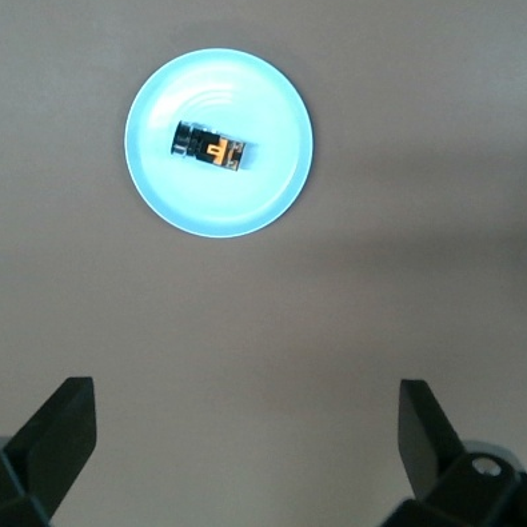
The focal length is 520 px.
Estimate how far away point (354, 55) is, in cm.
51.3
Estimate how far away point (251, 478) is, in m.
0.598
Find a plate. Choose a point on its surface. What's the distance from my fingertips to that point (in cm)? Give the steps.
Where the fingertips would meet: pixel (246, 408), depth ~ 16.4 cm
Plate: pixel (228, 92), depth ~ 51.2 cm
Forward = object depth - fingertip depth = 51.2 - 16.4 = 34.8 cm
Right of the fingertips ~ -3.9 cm
Down from the fingertips ~ -18.1 cm
Distance = sqrt(forward**2 + right**2 + down**2) = sqrt(34.8**2 + (-3.9)**2 + (-18.1)**2) = 39.4 cm
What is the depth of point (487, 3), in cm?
50.3
